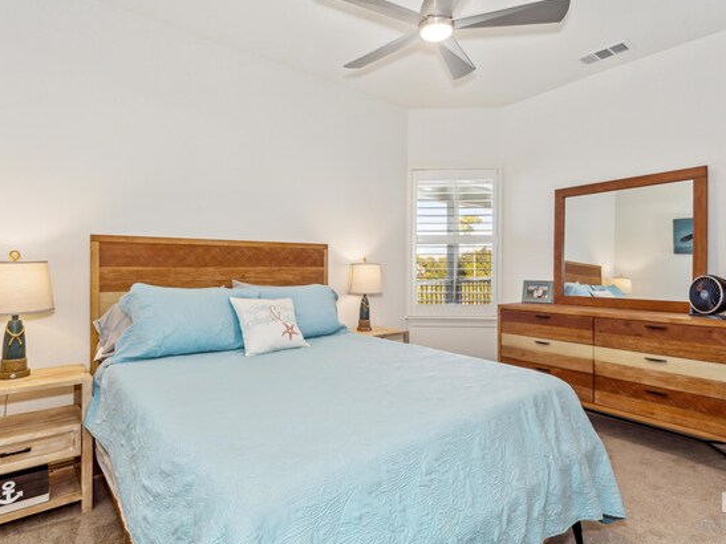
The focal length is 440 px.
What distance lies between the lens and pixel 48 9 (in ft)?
8.20

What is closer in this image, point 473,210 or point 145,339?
point 145,339

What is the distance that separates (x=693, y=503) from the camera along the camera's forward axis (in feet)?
6.77

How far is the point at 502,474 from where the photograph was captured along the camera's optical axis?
138 cm

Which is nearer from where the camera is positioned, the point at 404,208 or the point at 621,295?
the point at 621,295

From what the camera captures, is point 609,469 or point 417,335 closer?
point 609,469

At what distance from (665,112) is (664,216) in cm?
76

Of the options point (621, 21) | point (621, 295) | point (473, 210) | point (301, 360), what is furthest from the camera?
point (473, 210)

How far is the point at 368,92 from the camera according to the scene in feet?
12.6

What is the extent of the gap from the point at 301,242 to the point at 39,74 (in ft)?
6.07

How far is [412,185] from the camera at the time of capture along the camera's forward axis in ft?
13.7

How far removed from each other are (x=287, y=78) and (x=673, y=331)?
3.21 metres

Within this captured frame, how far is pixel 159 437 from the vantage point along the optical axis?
4.40 feet

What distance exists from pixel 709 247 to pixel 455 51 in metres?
2.10

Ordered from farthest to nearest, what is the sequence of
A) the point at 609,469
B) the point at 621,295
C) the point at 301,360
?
the point at 621,295, the point at 301,360, the point at 609,469

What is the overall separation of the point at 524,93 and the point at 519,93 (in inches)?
1.8

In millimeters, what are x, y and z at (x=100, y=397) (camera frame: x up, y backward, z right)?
(-592, -2136, -1237)

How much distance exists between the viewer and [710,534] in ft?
5.98

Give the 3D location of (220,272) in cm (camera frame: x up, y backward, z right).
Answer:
(0, -306, -97)

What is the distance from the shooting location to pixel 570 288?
349 cm

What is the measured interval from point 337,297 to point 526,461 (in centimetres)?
240

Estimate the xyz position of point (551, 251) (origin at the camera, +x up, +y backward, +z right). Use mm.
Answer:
(181, -3724, 1655)

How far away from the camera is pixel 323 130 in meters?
3.64
